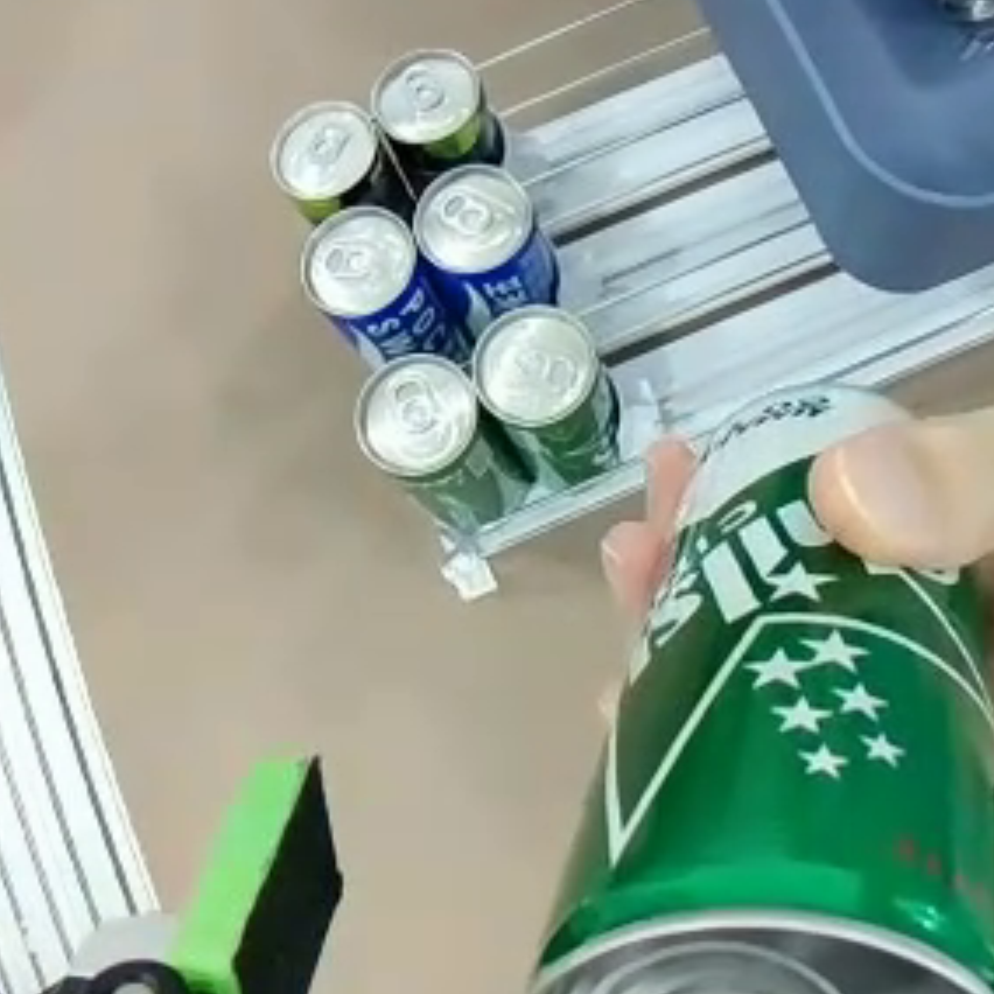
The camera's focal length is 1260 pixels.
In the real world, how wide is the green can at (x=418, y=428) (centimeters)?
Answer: The green can at (x=418, y=428) measures 4.4 cm across.
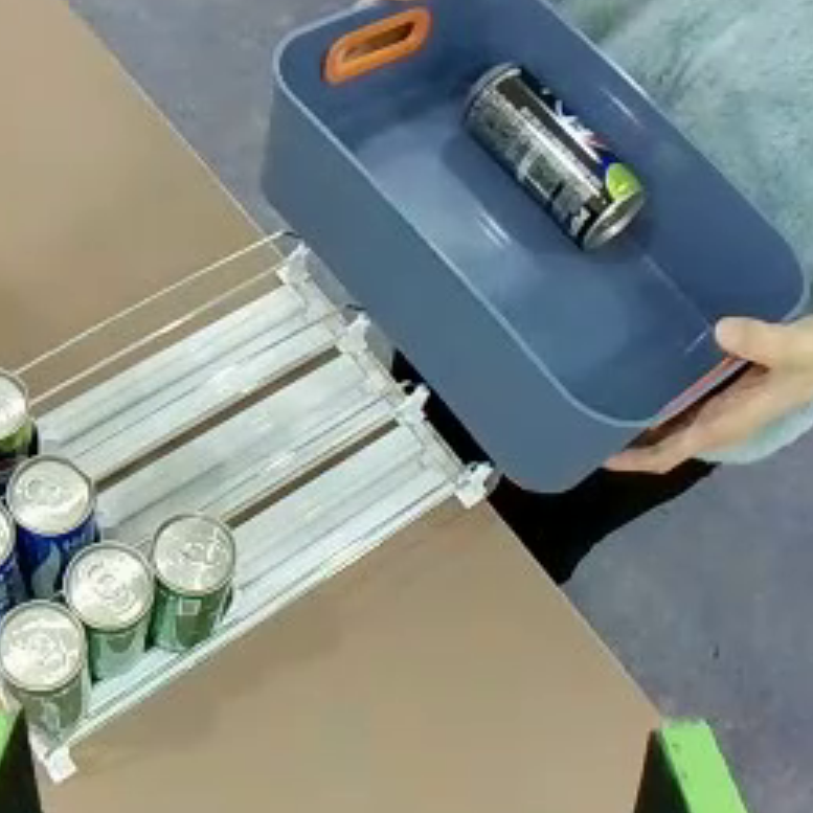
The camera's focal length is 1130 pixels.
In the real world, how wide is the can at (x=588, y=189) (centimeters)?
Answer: The can at (x=588, y=189) measures 5.4 cm across.
